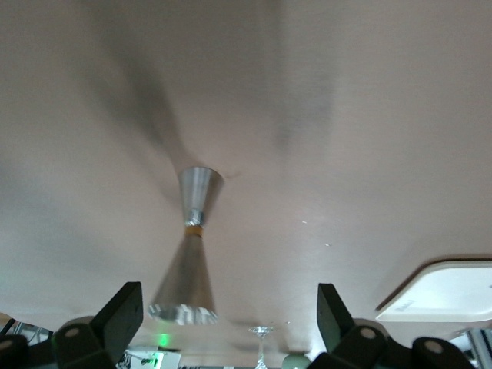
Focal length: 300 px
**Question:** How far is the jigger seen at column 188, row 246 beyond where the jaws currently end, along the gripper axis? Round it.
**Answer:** Around 6 cm

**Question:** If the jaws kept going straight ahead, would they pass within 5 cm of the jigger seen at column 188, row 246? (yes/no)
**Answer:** Yes

